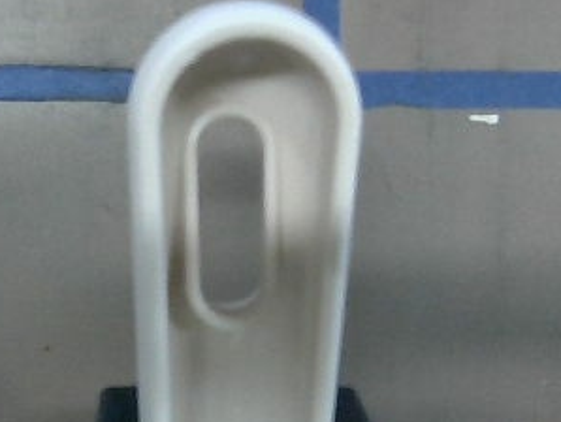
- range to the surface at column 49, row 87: 8.9 in
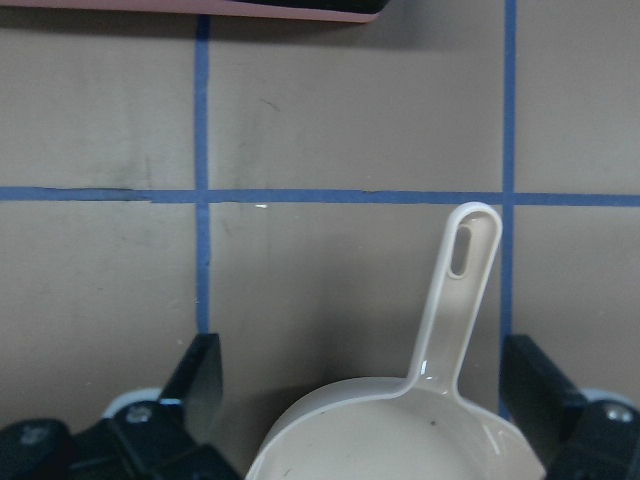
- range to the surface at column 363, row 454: 13.5 in
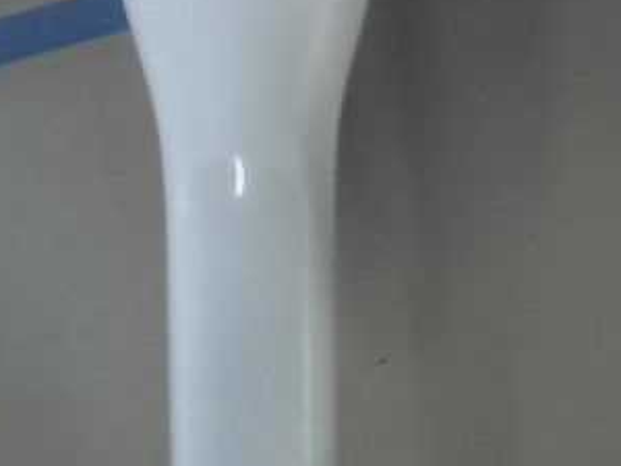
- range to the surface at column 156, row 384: 10.1 in
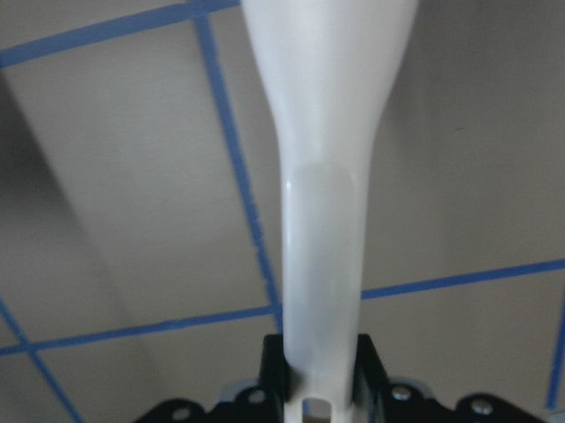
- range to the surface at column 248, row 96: 10.7 in
